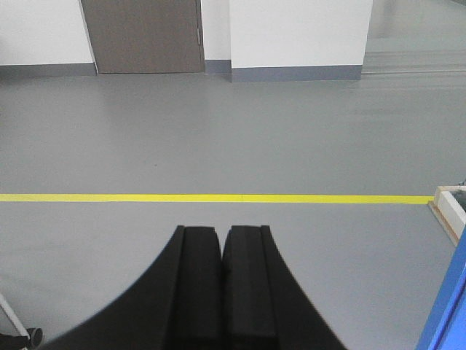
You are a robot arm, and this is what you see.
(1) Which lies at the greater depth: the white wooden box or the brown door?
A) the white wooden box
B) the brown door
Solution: B) the brown door
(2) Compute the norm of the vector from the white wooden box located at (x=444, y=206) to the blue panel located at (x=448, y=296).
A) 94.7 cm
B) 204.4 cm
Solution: A) 94.7 cm
